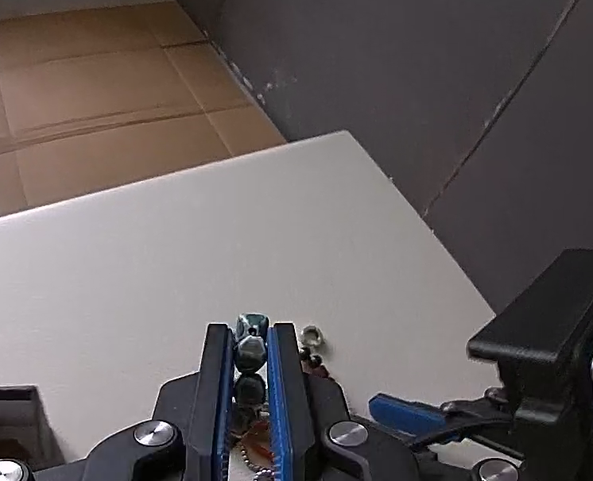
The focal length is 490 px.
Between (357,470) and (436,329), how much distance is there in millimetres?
255

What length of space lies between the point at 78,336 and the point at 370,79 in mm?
708

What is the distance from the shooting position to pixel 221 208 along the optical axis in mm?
315

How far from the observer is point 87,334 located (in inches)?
9.31

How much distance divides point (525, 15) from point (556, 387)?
23.76 inches

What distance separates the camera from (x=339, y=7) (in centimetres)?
81.0

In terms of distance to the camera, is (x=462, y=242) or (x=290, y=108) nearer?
(x=462, y=242)

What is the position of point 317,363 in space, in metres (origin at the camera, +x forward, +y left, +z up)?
(0.270, -0.013, -0.069)

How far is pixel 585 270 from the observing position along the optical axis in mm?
158

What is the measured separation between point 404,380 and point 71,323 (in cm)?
19.4

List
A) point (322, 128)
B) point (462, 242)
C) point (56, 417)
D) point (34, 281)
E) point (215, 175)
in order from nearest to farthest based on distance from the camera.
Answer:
1. point (56, 417)
2. point (34, 281)
3. point (215, 175)
4. point (462, 242)
5. point (322, 128)

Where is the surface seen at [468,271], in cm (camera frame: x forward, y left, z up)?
(76.1, -27.9, -5.2)

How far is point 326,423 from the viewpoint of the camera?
3.37 inches

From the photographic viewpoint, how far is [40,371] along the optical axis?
215 millimetres

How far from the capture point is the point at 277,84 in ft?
3.342

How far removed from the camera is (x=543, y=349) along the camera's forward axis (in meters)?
0.115

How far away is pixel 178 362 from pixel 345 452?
0.612 feet

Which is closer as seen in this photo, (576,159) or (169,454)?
(169,454)

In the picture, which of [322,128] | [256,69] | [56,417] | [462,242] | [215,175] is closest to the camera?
[56,417]

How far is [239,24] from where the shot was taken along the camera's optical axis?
1.064 m

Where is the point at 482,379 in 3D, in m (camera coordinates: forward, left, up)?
(0.301, -0.124, -0.092)

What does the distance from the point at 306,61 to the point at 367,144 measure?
21.9 centimetres
